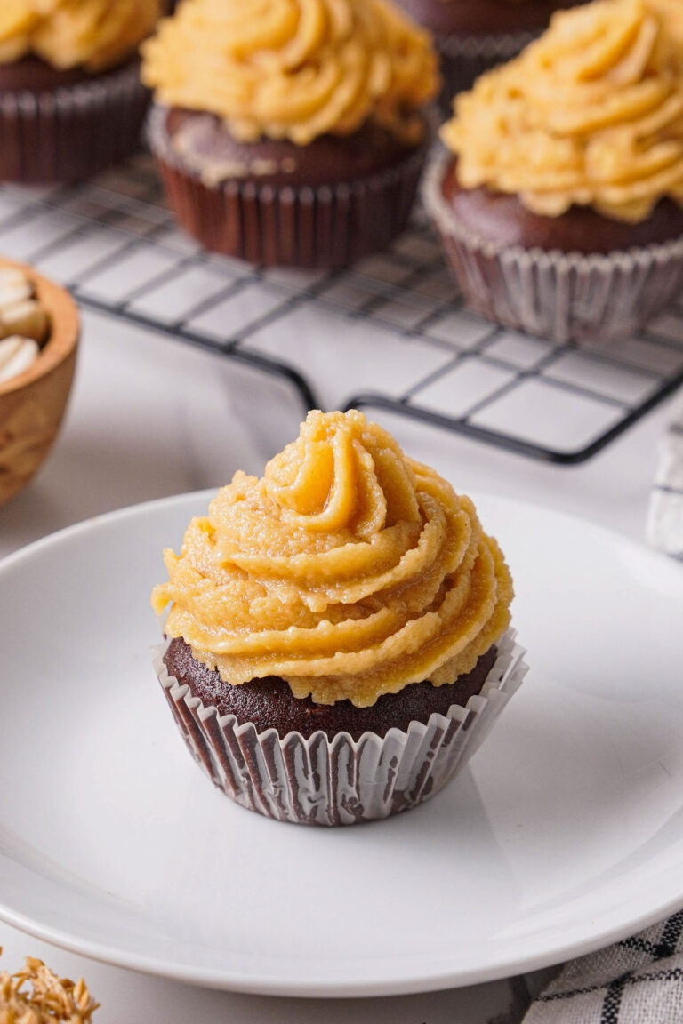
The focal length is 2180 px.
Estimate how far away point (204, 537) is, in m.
0.421
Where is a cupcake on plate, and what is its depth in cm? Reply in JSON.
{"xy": [337, 630], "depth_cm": 40.2}
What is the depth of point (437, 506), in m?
0.422
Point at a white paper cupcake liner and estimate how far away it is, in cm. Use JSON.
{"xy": [341, 759], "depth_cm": 41.3}
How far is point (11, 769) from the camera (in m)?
0.428
